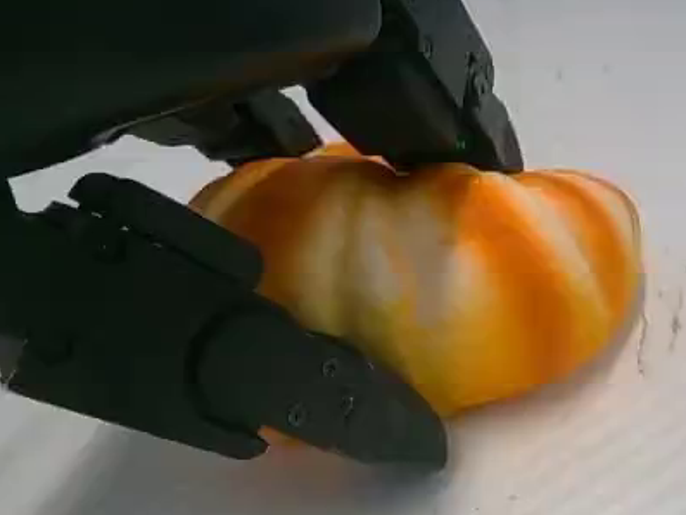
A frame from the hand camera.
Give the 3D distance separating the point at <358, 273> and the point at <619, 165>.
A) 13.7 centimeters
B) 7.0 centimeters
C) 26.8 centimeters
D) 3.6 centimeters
A)
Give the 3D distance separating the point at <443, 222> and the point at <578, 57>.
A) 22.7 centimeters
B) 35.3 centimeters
A)
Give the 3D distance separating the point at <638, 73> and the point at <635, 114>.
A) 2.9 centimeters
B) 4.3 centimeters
B)
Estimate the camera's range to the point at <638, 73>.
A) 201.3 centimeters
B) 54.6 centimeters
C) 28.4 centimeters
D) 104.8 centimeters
C)
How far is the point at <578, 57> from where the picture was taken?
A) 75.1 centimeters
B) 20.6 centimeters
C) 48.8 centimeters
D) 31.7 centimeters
D)
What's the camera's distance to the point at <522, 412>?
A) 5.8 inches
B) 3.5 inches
A)
